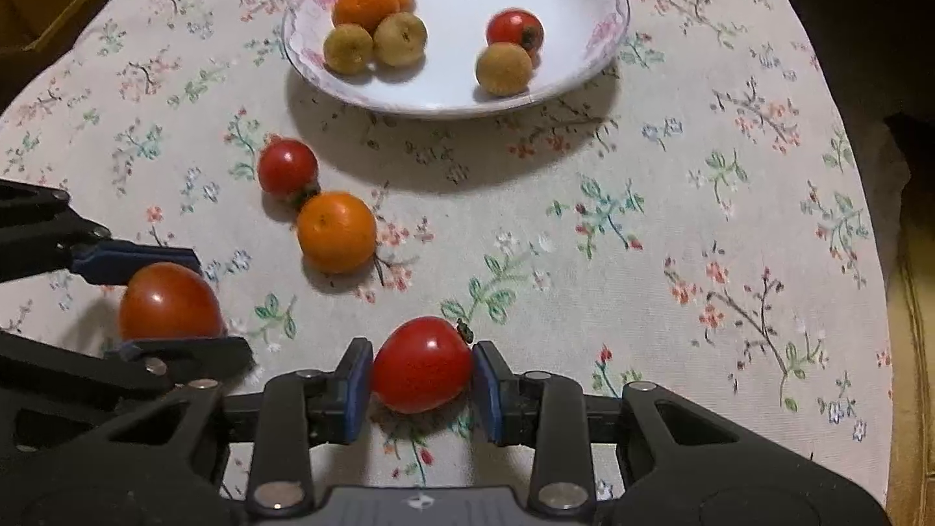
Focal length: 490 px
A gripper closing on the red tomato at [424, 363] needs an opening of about 3.0 centimetres.
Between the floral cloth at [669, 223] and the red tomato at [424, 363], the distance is 12.4 centimetres.
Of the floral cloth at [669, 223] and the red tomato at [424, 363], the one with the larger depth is the floral cloth.
